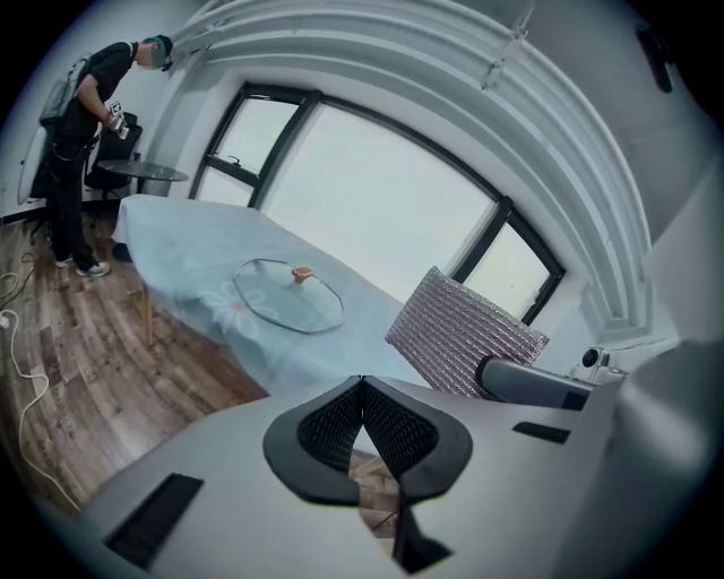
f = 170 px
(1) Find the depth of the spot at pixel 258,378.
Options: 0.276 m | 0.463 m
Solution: 0.276 m
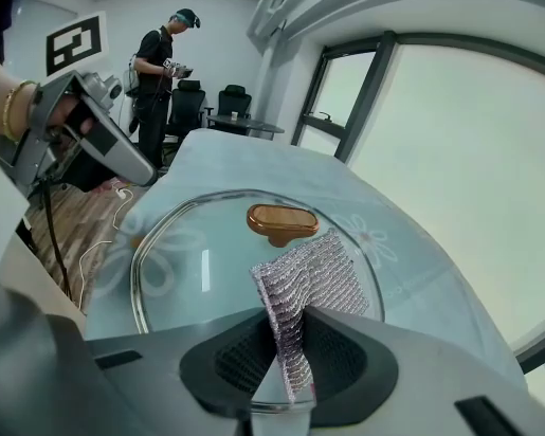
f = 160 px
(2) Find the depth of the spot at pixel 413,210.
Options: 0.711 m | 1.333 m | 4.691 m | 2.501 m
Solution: 0.711 m
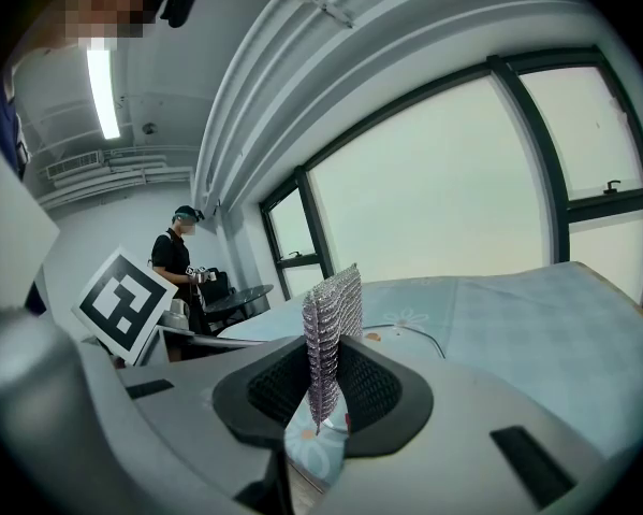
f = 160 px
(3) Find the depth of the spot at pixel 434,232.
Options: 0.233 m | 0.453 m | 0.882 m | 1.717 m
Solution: 0.882 m
